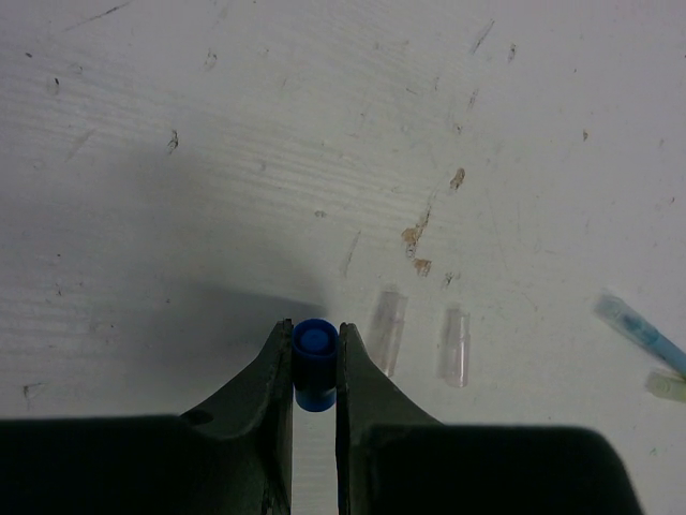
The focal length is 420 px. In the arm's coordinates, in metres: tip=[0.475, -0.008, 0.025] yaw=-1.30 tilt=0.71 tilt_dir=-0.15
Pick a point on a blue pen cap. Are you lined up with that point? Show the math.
Blue pen cap: at (315, 337)
Where the gripper would land if it went straight down: (316, 318)
Error right in the picture ≈ -0.010 m
Error up in the picture ≈ 0.006 m (measured in the arm's xy plane; from this camera angle, the point appears below the landing spot)
Picture right, in the arm's axes = (cos(yaw), sin(yaw)) = (cos(-1.30), sin(-1.30)) = (0.267, -0.964)
Picture up, in the arm's axes = (-sin(yaw), cos(yaw)) = (0.964, 0.267)
Move = error right · picture right + error up · picture up = -0.010 · (0.267, -0.964) + 0.006 · (0.964, 0.267) = (0.003, 0.011) m
Target = tip + move = (0.475, -0.008) + (0.003, 0.011) = (0.478, 0.003) m
Length of the move = √(0.003² + 0.011²) = 0.011 m
Lined up (within 0.02 m)? 0.011 < 0.02, so yes
